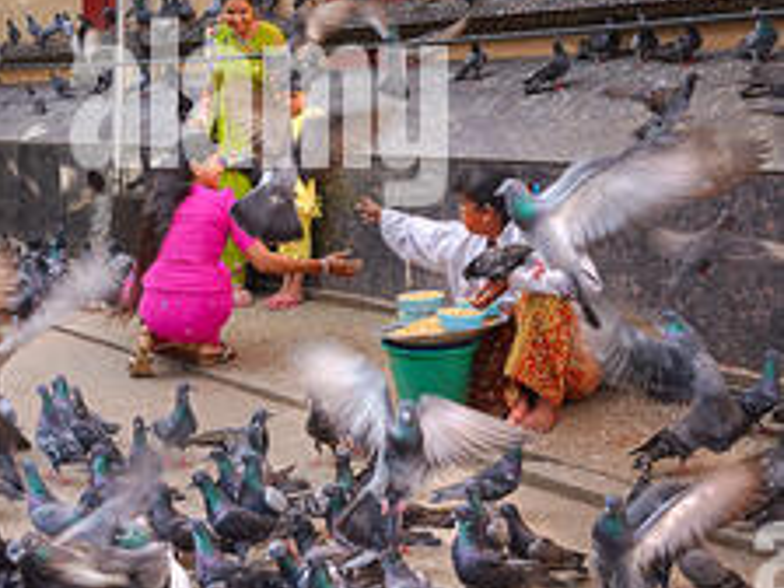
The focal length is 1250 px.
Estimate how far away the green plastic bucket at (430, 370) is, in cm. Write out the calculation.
Edge pixels: (381, 346), (478, 346)
Real span: about 39.3 cm
Span in the image = 478 - 381 = 97 px
Distance from the camera = focal length * real span / span in the image = 1250 * 39.3 / 97 = 506.4 cm
